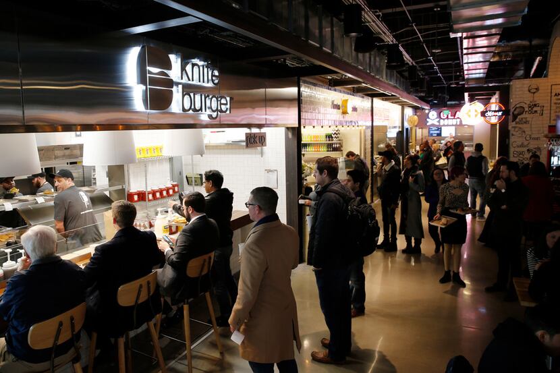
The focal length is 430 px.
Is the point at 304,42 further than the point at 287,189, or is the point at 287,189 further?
the point at 287,189

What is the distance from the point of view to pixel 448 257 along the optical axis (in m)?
6.22

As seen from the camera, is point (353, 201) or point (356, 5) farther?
point (356, 5)

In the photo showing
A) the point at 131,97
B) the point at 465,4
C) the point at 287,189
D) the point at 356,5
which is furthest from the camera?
the point at 287,189

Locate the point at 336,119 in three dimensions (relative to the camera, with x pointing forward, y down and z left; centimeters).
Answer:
(894, -140, -117)

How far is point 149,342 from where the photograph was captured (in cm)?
472

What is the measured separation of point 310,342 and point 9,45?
12.4ft

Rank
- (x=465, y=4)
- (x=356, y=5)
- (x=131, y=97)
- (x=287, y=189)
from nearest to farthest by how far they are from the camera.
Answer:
(x=131, y=97) → (x=465, y=4) → (x=356, y=5) → (x=287, y=189)

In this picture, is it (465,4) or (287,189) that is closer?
(465,4)

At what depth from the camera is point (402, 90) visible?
12539mm

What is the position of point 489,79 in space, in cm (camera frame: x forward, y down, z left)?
(2061, -509, -1001)

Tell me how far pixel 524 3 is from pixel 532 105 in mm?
6273

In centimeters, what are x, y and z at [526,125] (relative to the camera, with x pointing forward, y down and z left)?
(1004, -143, -574)

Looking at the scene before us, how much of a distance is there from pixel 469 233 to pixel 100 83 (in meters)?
8.06

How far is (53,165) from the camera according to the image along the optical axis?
7016 mm

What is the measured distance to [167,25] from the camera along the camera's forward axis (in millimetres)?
3400

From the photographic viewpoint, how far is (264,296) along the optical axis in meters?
2.99

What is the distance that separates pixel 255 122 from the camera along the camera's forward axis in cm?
584

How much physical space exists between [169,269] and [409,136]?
20.3 metres

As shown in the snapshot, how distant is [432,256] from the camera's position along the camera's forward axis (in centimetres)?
756

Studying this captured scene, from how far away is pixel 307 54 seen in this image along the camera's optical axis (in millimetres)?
4664

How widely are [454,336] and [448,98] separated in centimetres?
2384

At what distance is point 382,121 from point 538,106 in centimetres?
495
